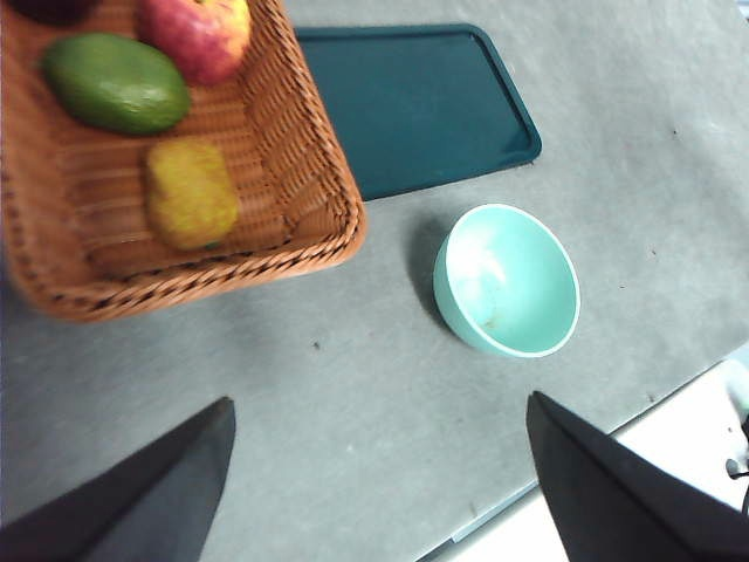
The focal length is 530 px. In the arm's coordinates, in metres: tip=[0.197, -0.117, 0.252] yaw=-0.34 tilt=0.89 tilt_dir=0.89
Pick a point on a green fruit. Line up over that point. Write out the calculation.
Green fruit: pixel (115, 82)
Spot straight below the gripper: (238, 496)
Offset right in the image ≈ -0.105 m
Offset up in the image ≈ 0.214 m
Image right, in the arm's axes = (cos(yaw), sin(yaw)) = (cos(-0.34), sin(-0.34)) = (0.943, -0.333)
Image up, in the arm's axes = (-sin(yaw), cos(yaw)) = (0.333, 0.943)
Move = offset right × image right + offset up × image up = -0.105 × (0.943, -0.333) + 0.214 × (0.333, 0.943) = (-0.028, 0.237) m
New position = tip + move = (0.197, -0.117) + (-0.028, 0.237) = (0.169, 0.120) m
Length of the move = √((-0.028)² + 0.237²) = 0.239 m
Lined up before moving (within 0.02 m)? 0.239 ≥ 0.02, so no
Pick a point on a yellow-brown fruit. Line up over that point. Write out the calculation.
Yellow-brown fruit: pixel (191, 193)
Spot straight below the gripper: (238, 496)
Offset right in the image ≈ -0.054 m
Offset up in the image ≈ 0.157 m
Image right, in the arm's axes = (cos(yaw), sin(yaw)) = (cos(-0.34), sin(-0.34)) = (0.943, -0.333)
Image up, in the arm's axes = (-sin(yaw), cos(yaw)) = (0.333, 0.943)
Move = offset right × image right + offset up × image up = -0.054 × (0.943, -0.333) + 0.157 × (0.333, 0.943) = (0.001, 0.166) m
New position = tip + move = (0.197, -0.117) + (0.001, 0.166) = (0.198, 0.049) m
Length of the move = √(0.001² + 0.166²) = 0.166 m
Lined up before moving (within 0.02 m)? 0.166 ≥ 0.02, so no
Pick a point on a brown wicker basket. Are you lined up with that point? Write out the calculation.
Brown wicker basket: pixel (293, 139)
Spot straight below the gripper: (238, 496)
Offset right in the image ≈ 0.003 m
Offset up in the image ≈ 0.225 m
Image right, in the arm's axes = (cos(yaw), sin(yaw)) = (cos(-0.34), sin(-0.34)) = (0.943, -0.333)
Image up, in the arm's axes = (-sin(yaw), cos(yaw)) = (0.333, 0.943)
Move = offset right × image right + offset up × image up = 0.003 × (0.943, -0.333) + 0.225 × (0.333, 0.943) = (0.078, 0.211) m
New position = tip + move = (0.197, -0.117) + (0.078, 0.211) = (0.275, 0.094) m
Length of the move = √(0.078² + 0.211²) = 0.225 m
Lined up (within 0.02 m)? 0.225 ≥ 0.02, so no
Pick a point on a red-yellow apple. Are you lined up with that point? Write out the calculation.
Red-yellow apple: pixel (199, 31)
Spot straight below the gripper: (238, 496)
Offset right in the image ≈ -0.066 m
Offset up in the image ≈ 0.262 m
Image right, in the arm's axes = (cos(yaw), sin(yaw)) = (cos(-0.34), sin(-0.34)) = (0.943, -0.333)
Image up, in the arm's axes = (-sin(yaw), cos(yaw)) = (0.333, 0.943)
Move = offset right × image right + offset up × image up = -0.066 × (0.943, -0.333) + 0.262 × (0.333, 0.943) = (0.025, 0.269) m
New position = tip + move = (0.197, -0.117) + (0.025, 0.269) = (0.222, 0.152) m
Length of the move = √(0.025² + 0.269²) = 0.270 m
Lined up (within 0.02 m)? 0.270 ≥ 0.02, so no
